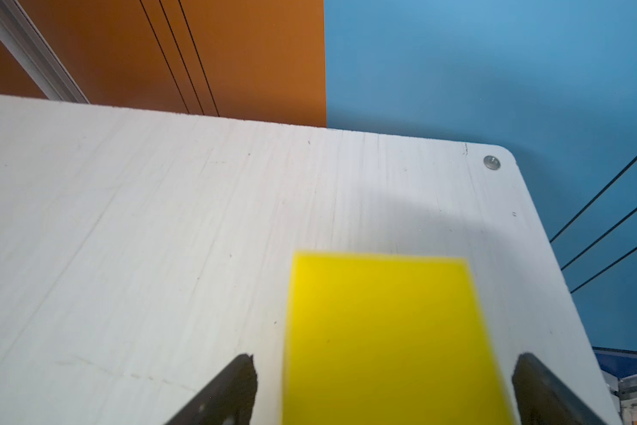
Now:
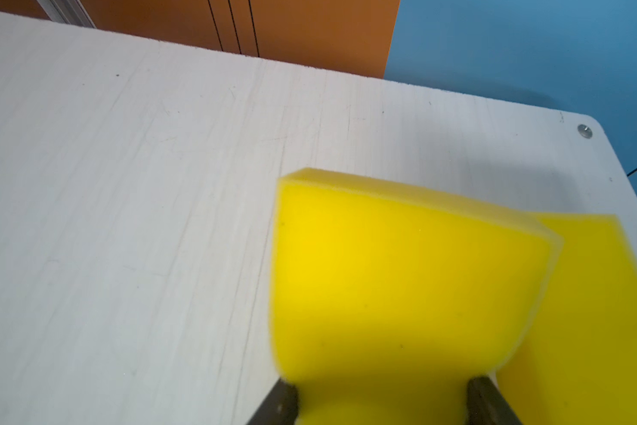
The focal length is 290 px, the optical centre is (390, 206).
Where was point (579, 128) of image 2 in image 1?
[486, 159]
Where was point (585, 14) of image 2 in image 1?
[494, 47]
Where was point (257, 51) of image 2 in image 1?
[215, 110]
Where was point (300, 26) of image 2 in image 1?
[247, 82]
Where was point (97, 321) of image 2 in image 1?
out of view
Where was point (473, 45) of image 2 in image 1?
[399, 86]
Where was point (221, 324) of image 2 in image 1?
out of view
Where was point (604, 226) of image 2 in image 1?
[449, 272]
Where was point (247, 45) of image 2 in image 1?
[206, 104]
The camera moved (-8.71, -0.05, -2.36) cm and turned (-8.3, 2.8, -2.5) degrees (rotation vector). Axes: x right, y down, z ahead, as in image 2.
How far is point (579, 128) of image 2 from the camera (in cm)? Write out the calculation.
Same point in image 1: (486, 159)
Lens distortion: small
With the camera's turn undone = (486, 159) rotated by (8.3, -2.8, 2.5) degrees = (476, 120)
Disparity in x = 476 - 579 = -103 px
Pixels from centre = 476 - 390 = 86 px
Depth = (focal length * move right - pixels from centre * move ahead) / disparity = (290 * (-8.71) - 86 * (-2.36)) / (-103) = (-2525.9 - (-202.96)) / (-103) = -2322.94 / (-103) = 22.6 cm
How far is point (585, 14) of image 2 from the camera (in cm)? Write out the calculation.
Same point in image 1: (494, 47)
Lens distortion: small, but non-square pixels can throw off triangulation
Depth: about 25.3 cm
